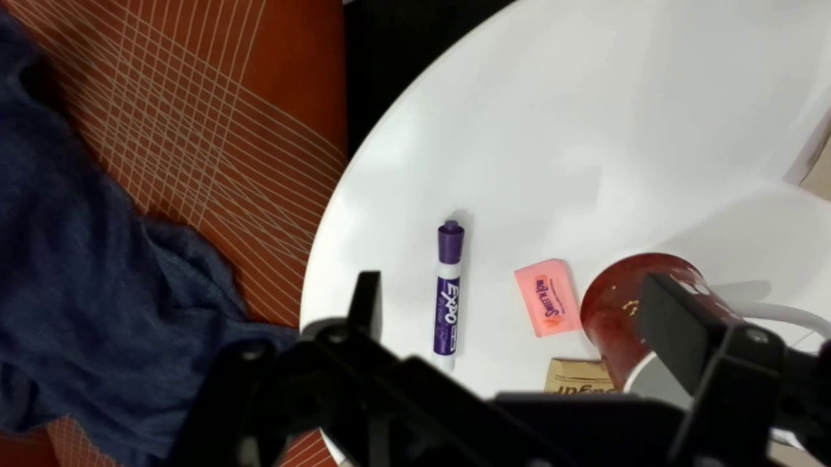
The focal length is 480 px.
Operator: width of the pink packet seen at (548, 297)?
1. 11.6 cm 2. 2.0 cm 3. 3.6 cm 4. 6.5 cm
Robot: 3
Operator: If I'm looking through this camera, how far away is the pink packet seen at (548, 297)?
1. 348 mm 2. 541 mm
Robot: 1
